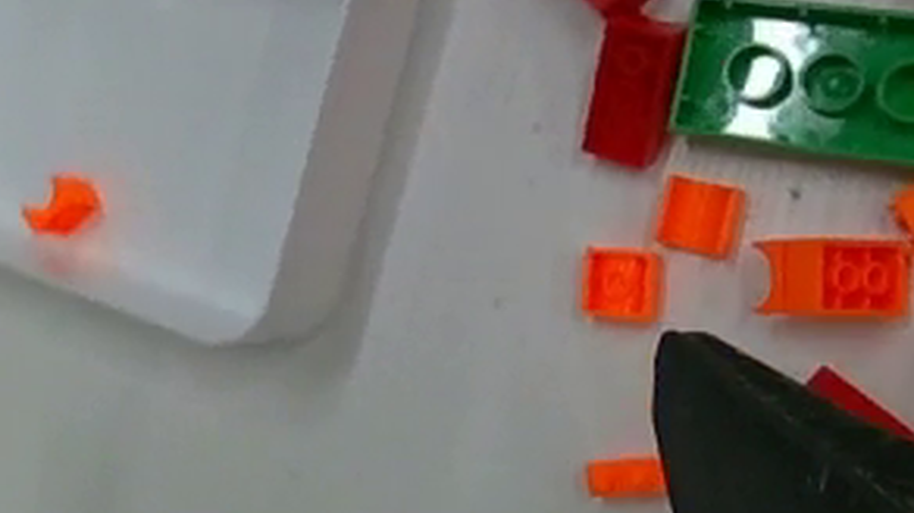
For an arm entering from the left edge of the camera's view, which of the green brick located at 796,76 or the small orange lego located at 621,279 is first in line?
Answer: the small orange lego
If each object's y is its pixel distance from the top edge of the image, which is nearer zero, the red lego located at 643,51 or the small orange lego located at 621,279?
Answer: the red lego
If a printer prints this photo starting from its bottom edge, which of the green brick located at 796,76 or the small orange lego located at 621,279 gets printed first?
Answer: the small orange lego
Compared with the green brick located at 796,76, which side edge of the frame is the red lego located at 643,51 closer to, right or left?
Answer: left
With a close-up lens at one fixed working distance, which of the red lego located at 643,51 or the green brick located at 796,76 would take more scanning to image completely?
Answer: the green brick
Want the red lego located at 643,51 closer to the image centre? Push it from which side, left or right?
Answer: right
